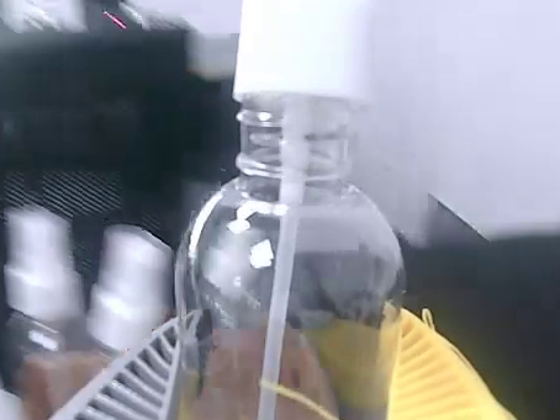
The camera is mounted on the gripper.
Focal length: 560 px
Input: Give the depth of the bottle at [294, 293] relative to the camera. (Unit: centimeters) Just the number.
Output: 9.2
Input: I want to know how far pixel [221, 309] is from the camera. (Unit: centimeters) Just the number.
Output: 9.5
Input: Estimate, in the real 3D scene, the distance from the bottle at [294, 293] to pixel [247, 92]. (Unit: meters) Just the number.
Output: 0.034
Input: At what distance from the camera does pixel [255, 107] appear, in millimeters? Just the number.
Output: 91
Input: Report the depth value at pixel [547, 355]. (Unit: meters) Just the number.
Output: 0.417
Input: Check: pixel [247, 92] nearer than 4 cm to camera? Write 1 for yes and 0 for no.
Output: 0
